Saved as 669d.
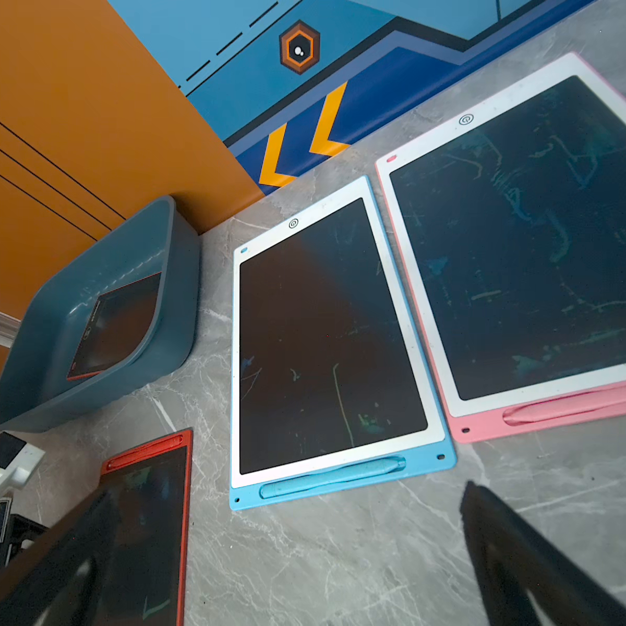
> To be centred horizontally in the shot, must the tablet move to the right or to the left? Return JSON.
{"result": "left"}
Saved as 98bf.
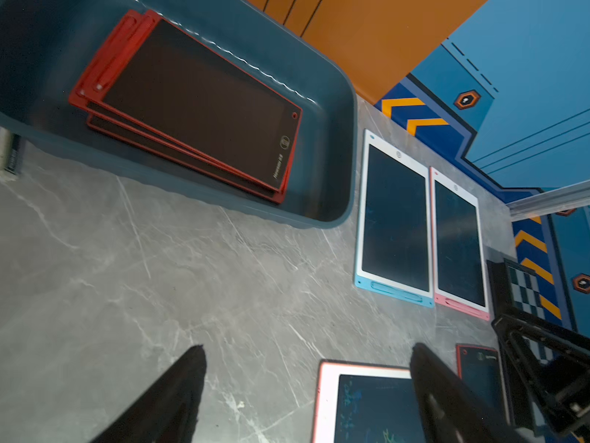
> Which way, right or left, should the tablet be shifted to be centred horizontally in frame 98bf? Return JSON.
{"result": "left"}
